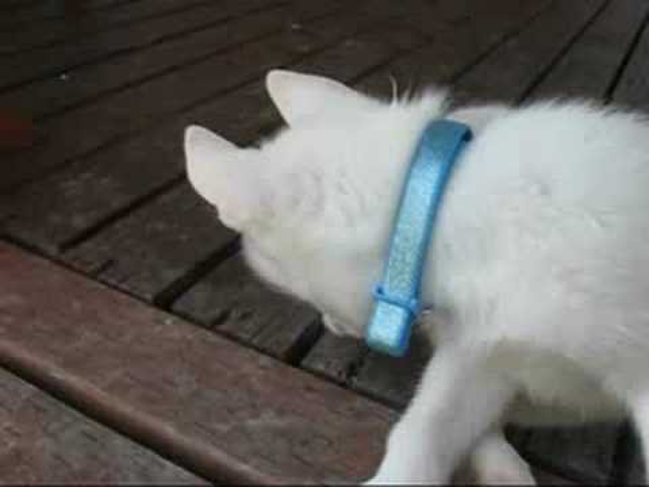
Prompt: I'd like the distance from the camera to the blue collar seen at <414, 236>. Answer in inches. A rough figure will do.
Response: 21 inches

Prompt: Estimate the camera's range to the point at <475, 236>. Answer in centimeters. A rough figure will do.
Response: 54 centimeters

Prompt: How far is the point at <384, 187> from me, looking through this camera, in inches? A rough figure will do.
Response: 22 inches

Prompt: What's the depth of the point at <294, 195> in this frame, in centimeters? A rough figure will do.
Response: 55 centimeters

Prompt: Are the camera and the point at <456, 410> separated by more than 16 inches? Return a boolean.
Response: True

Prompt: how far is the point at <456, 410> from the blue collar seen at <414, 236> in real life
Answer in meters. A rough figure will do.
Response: 0.07 meters

